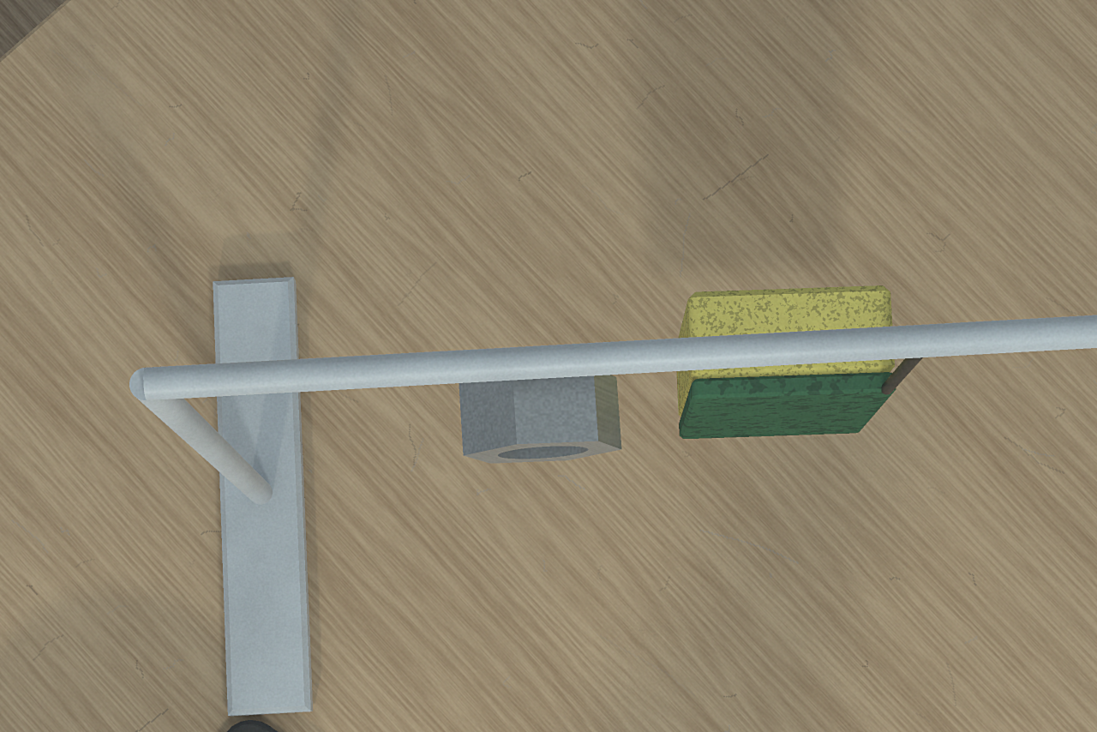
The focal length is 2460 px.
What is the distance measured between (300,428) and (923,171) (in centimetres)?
25.4

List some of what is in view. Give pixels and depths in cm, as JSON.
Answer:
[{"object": "nut", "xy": [540, 418], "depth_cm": 65.5}]

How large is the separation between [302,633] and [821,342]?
0.314 m

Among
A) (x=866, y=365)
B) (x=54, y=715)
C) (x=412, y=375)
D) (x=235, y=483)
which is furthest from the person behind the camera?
(x=54, y=715)

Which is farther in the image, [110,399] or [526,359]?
[110,399]

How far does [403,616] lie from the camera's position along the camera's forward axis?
2.970ft

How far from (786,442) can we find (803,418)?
13.6 cm

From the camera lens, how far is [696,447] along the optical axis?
91.5cm

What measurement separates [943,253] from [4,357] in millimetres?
354

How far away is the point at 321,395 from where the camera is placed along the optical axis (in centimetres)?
91.9

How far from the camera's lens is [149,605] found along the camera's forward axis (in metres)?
0.906

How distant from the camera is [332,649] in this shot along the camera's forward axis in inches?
35.57

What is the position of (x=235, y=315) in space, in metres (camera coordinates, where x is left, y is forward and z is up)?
(0.116, 0.911, 0.019)

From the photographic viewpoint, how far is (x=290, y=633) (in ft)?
2.928

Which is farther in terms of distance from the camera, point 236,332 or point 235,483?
point 236,332

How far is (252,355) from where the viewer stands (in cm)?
90.9

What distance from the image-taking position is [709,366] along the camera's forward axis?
2.115 ft

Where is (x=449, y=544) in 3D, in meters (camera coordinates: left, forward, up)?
(0.037, 0.910, -0.066)
